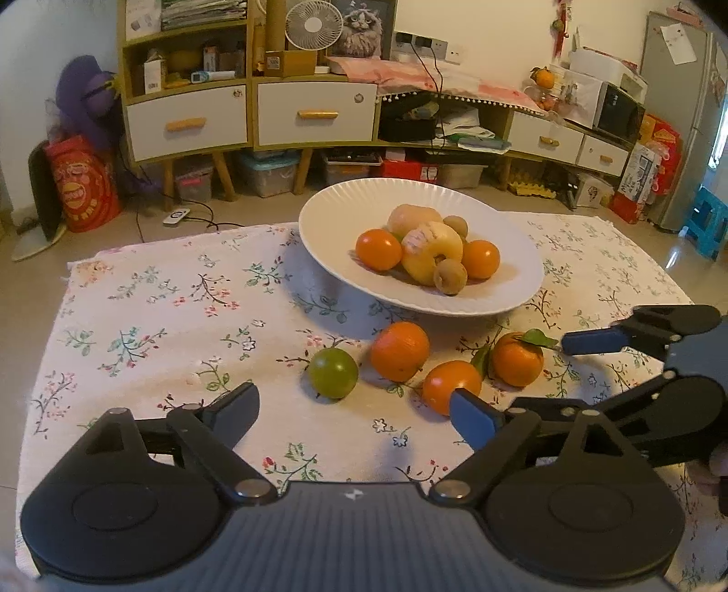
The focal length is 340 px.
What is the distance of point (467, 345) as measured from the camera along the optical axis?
235 millimetres

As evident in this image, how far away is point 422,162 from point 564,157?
29.10 inches

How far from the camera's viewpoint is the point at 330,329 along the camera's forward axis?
0.24m

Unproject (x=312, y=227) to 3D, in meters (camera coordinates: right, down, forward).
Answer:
(-0.033, -0.067, 0.265)

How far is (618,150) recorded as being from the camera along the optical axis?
1.22 meters

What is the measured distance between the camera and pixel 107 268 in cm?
25.9

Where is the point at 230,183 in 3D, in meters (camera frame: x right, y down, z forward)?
(-0.402, -0.416, 1.002)

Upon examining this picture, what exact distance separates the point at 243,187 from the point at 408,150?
599 millimetres

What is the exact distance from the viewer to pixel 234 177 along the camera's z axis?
1056mm

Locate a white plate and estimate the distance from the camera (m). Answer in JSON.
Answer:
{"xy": [336, 214], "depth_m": 0.300}

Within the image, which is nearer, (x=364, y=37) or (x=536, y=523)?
(x=536, y=523)

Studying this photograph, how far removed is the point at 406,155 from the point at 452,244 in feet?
3.30

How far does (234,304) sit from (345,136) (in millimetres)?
910

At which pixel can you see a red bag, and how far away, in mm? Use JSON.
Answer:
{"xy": [86, 186], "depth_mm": 805}

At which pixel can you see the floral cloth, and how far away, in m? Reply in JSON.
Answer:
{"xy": [159, 309], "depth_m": 0.230}

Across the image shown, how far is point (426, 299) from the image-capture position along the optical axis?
22.8cm

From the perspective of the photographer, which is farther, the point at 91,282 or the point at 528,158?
the point at 528,158

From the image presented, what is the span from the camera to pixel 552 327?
0.26 meters

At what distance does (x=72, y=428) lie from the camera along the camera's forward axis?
14.9cm

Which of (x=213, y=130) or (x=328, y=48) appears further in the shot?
(x=328, y=48)

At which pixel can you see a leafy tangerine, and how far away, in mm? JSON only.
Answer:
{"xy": [517, 359], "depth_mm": 204}
